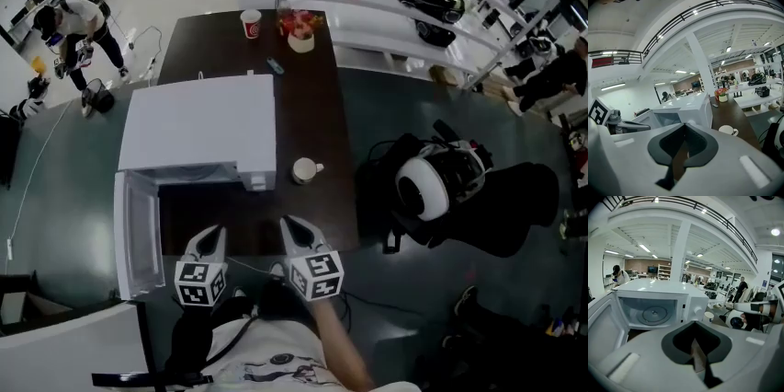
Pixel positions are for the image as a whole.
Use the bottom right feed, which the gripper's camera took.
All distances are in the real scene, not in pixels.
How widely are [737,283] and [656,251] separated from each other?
6747 mm

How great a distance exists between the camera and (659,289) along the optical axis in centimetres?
22.6

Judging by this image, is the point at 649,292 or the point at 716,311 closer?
the point at 649,292

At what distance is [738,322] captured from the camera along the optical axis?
470 millimetres

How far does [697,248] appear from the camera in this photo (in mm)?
2435

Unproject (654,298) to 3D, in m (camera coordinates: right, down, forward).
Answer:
(-0.120, 0.016, 0.209)

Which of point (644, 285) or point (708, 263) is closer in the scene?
point (644, 285)

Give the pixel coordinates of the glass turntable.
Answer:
[652,312]

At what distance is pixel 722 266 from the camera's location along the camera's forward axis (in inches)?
55.64

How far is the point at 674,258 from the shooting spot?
3.450ft

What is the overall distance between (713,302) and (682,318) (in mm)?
1852

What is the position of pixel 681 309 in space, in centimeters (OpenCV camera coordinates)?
(-2.1, 7.1, 26.4)

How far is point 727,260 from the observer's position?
8.908ft

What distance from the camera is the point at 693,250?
9.198 ft

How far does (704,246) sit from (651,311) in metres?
2.98

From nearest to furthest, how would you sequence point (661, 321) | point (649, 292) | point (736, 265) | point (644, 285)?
point (649, 292) < point (644, 285) < point (661, 321) < point (736, 265)

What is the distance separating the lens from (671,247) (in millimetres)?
2814

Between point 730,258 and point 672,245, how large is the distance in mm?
3207
